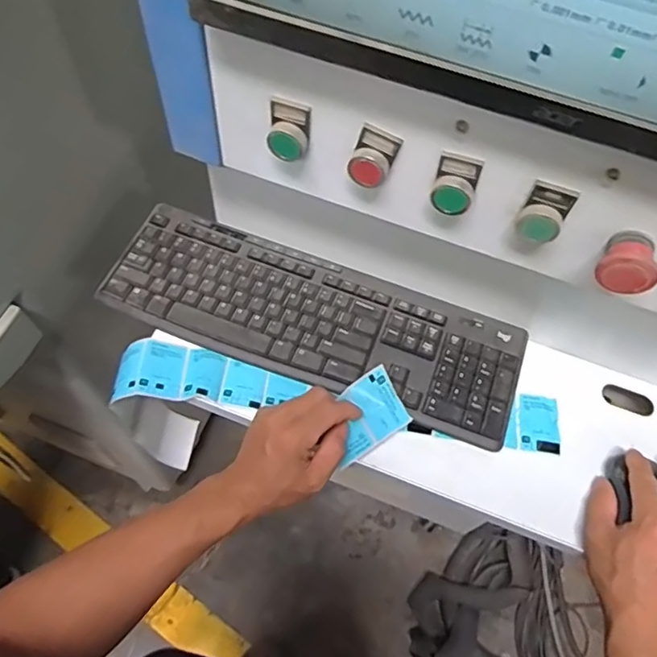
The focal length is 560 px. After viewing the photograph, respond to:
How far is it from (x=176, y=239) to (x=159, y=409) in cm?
20.3

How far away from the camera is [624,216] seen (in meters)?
0.381

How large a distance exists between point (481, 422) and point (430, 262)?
275mm

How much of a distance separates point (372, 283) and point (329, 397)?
164 millimetres

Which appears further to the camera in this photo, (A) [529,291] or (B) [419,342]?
(A) [529,291]

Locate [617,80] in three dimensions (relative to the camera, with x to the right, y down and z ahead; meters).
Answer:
(0.152, -0.130, 0.295)

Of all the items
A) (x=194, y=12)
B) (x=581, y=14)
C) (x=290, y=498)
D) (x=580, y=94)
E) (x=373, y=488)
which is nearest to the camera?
(x=581, y=14)

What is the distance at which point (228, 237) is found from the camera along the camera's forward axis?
2.084 feet

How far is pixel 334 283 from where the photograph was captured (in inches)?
24.09

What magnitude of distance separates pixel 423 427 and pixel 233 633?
109.5 cm

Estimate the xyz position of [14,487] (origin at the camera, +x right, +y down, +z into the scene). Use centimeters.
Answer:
(-86.0, 43.6, 153.9)

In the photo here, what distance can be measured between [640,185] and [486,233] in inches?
4.45

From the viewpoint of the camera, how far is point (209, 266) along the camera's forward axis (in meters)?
0.613

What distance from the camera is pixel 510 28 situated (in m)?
0.293

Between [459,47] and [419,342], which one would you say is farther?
[419,342]

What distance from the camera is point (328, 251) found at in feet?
2.421

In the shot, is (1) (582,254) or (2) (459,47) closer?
(2) (459,47)

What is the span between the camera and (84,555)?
44.0 centimetres

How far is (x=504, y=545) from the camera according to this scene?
4.787ft

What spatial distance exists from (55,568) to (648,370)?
61.2 cm

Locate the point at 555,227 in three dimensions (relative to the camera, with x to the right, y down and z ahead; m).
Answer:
(0.160, -0.071, 0.396)

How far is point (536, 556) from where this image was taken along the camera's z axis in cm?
145.2

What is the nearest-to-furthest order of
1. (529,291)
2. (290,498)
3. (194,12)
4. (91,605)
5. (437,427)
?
1. (194,12)
2. (91,605)
3. (290,498)
4. (437,427)
5. (529,291)
